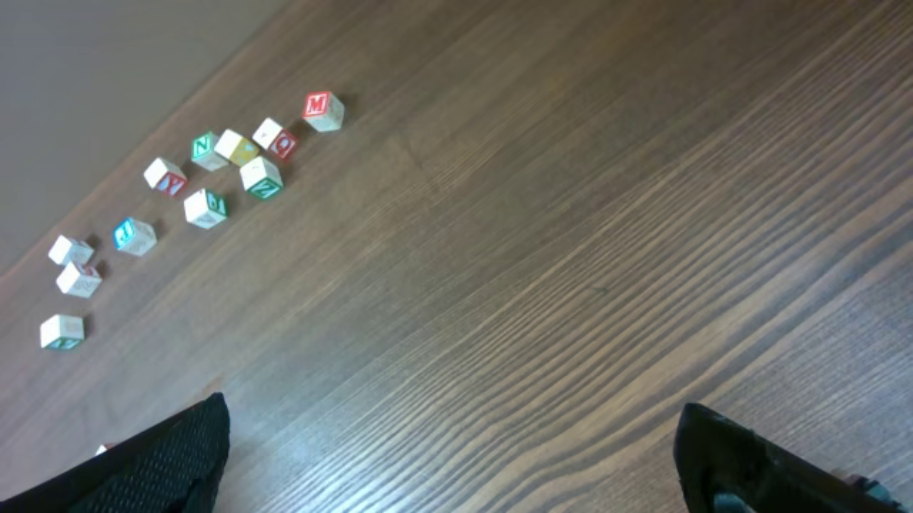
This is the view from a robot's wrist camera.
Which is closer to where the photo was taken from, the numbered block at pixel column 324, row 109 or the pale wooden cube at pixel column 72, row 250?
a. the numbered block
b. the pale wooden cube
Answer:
a. the numbered block
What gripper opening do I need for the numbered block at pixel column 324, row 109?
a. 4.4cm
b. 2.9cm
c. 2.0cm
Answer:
a. 4.4cm
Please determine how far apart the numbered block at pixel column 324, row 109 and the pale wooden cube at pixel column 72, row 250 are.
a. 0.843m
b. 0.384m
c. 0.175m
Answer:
b. 0.384m
